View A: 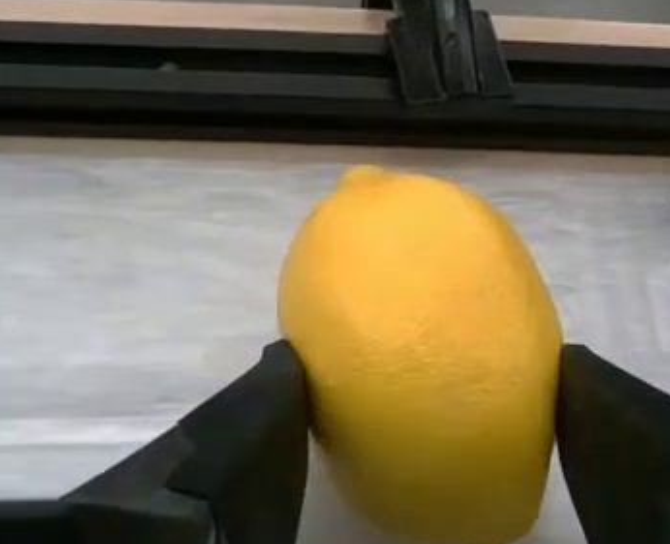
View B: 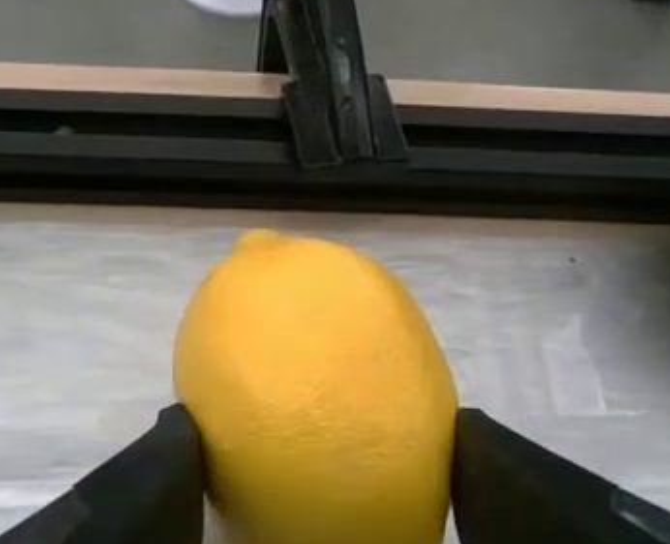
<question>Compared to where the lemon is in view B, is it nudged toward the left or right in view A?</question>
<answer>right</answer>
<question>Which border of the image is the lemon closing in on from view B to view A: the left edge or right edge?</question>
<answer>right edge</answer>
